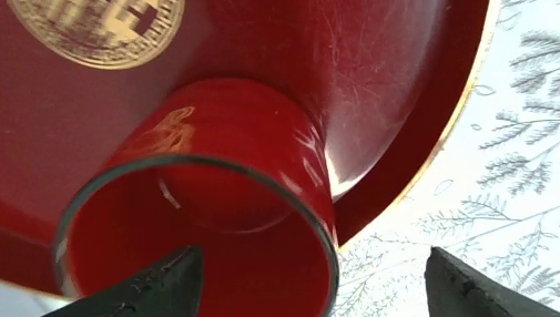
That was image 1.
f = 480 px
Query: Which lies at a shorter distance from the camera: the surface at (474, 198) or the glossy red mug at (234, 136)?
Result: glossy red mug at (234, 136)
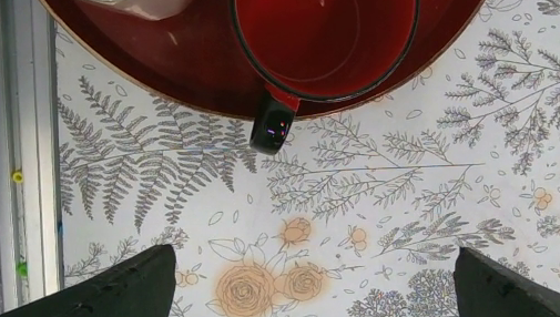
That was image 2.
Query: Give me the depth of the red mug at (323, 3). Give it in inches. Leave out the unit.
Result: 11.9
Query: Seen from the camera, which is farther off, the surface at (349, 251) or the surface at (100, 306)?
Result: surface at (349, 251)
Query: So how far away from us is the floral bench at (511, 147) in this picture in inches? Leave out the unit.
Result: 13.2
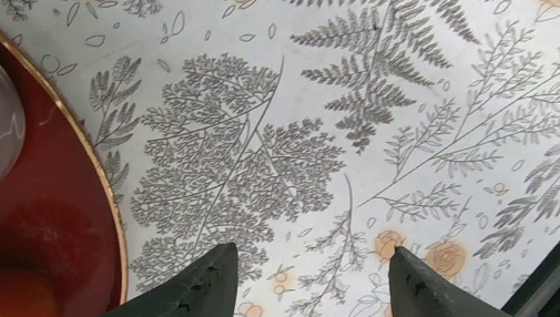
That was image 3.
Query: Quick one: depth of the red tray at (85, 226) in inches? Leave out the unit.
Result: 10.3
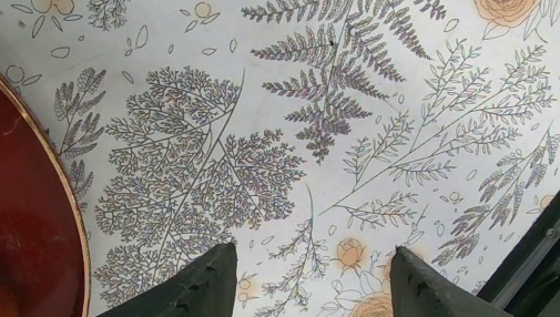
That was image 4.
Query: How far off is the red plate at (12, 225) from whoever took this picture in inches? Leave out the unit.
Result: 10.3
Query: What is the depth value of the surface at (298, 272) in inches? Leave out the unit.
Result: 11.5
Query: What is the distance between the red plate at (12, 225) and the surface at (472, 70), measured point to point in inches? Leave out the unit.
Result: 10.4
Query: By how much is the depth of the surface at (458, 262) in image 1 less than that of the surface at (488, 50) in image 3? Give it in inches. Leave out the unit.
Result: 4.8
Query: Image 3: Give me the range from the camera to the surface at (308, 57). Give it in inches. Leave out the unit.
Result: 9.4
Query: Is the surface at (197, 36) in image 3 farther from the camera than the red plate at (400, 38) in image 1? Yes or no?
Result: Yes.
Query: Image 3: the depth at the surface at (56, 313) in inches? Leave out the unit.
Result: 10.0
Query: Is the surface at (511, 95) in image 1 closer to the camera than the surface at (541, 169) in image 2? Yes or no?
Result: Yes.
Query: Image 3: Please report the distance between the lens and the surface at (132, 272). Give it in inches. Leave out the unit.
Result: 10.8
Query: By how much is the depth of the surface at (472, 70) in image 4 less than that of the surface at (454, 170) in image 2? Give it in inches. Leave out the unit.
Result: 2.7
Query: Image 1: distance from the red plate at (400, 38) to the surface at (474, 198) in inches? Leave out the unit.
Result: 3.6
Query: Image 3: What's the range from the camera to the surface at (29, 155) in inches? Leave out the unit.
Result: 9.7
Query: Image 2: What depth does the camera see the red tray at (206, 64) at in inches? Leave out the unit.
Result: 11.9
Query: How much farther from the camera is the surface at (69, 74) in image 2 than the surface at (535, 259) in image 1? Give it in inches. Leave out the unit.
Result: 2.2
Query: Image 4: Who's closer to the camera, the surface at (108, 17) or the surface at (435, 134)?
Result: surface at (108, 17)
